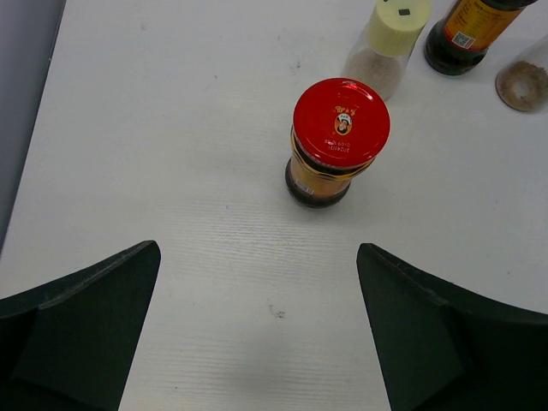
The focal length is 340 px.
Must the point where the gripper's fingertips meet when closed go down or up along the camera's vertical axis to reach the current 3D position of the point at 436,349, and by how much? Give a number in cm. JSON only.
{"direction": "down", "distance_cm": 1.8}

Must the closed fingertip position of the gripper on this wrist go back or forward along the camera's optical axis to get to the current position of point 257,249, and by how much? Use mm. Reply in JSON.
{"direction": "forward", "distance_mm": 185}

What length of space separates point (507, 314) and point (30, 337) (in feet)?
0.324

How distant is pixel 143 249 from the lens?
0.130 m

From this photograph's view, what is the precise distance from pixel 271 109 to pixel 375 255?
27.5 centimetres

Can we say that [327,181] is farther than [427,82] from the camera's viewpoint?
No

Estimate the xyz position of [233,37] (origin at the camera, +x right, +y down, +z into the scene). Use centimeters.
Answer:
(-4.3, -20.3, 38.8)

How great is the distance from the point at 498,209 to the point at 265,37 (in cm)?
31.9

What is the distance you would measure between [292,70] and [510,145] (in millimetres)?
253

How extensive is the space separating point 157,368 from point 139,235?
0.128m

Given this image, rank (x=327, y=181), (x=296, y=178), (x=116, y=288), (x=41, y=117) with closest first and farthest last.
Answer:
(x=116, y=288)
(x=327, y=181)
(x=296, y=178)
(x=41, y=117)

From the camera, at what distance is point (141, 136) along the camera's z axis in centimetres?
36.0

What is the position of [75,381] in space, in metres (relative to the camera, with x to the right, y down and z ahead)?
(-0.049, 0.043, 0.084)

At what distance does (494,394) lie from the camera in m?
0.066

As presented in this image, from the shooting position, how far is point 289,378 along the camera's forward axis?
1.010 ft

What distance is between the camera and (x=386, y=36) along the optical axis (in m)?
0.279

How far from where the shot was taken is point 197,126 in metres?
0.363

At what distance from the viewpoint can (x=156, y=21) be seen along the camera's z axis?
1.286 ft

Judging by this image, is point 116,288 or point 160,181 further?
point 160,181

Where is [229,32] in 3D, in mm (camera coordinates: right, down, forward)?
(-48, -209, 389)

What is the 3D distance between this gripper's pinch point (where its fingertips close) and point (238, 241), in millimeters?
189

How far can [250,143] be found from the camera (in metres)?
0.359

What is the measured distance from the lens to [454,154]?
14.05 inches

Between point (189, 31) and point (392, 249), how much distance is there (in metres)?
0.335

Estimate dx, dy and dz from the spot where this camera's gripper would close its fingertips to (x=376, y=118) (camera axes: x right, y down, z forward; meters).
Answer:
(0.075, -0.078, 0.069)

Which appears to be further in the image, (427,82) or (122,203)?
(427,82)

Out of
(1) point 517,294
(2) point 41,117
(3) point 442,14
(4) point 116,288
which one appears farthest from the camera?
(3) point 442,14
